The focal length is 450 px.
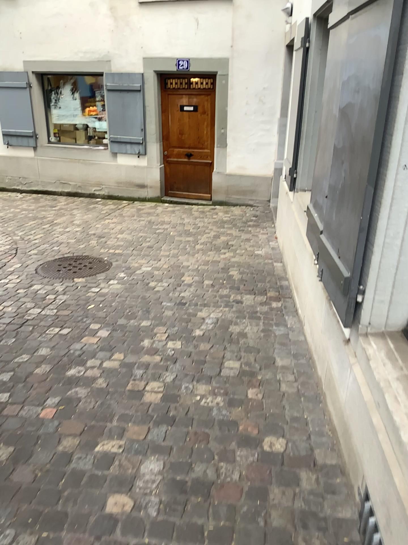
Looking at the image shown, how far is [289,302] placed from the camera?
3.58 metres

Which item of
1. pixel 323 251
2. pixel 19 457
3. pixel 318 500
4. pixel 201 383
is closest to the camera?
pixel 318 500

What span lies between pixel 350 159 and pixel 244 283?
216cm

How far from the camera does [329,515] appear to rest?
164 centimetres

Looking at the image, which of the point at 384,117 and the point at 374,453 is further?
the point at 384,117

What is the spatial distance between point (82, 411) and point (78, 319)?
1175 mm

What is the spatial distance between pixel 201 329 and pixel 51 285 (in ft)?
5.35

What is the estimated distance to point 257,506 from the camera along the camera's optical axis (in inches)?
66.3

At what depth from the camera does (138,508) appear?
66.4 inches

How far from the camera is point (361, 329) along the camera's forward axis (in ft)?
6.02

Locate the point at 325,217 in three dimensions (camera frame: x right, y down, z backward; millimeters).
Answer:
(596, -241, -2209)

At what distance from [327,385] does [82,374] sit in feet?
4.45

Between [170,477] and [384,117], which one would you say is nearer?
[384,117]

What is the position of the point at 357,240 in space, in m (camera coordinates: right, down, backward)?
(0.63, -0.11, -1.86)

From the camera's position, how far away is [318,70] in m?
3.76

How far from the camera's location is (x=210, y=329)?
10.4ft

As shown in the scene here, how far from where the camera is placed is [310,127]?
159 inches

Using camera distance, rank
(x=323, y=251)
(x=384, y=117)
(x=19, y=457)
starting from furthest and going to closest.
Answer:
(x=323, y=251) → (x=19, y=457) → (x=384, y=117)

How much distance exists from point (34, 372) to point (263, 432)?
138 centimetres

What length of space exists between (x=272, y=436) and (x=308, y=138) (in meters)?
2.90

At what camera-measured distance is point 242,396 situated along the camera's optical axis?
2.37 m

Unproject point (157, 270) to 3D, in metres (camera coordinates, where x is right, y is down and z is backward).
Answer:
(-0.44, 0.04, -4.38)
